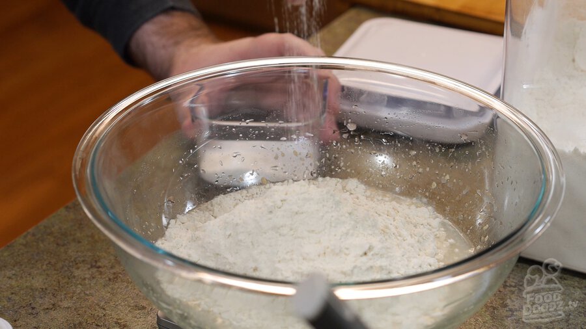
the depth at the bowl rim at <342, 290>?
0.48 m.
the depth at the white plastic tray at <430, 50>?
0.83 m.
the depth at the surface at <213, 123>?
0.63 m.
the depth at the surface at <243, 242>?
0.57 m.
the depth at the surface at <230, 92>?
0.63 m.
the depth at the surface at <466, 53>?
0.82 m.
